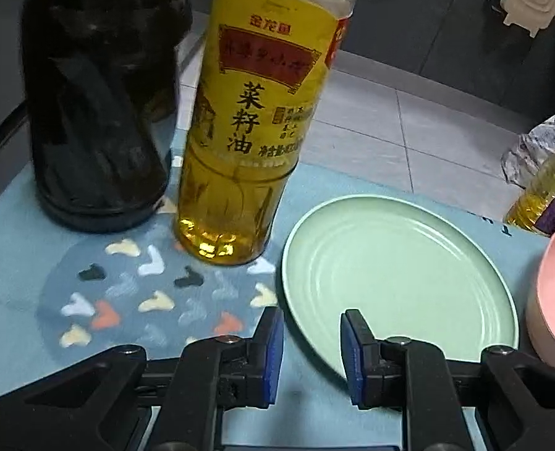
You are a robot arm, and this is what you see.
lens-to-spot at (144,42) distance (inches)	7.2
camera range to the spot at (449,261) (inches)	11.6
farther one between the spot at (491,228) and the spot at (188,364)	spot at (491,228)
